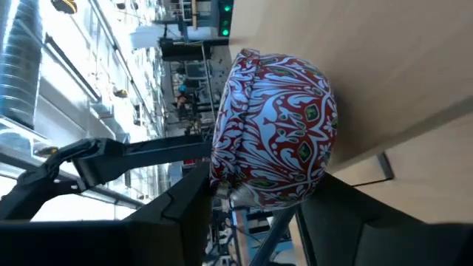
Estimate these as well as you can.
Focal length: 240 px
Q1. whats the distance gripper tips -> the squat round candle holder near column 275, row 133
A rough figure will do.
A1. Around 0.04 m, I'd say.

